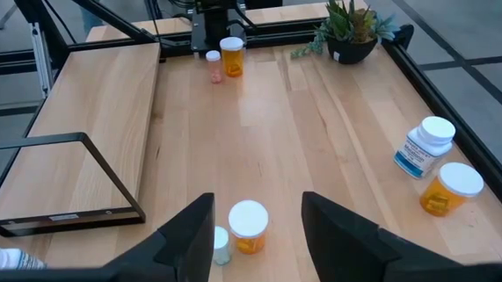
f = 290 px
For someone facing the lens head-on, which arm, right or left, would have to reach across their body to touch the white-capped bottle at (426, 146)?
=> right
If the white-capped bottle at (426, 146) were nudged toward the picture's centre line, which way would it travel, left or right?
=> left
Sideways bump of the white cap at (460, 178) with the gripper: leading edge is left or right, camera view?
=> right
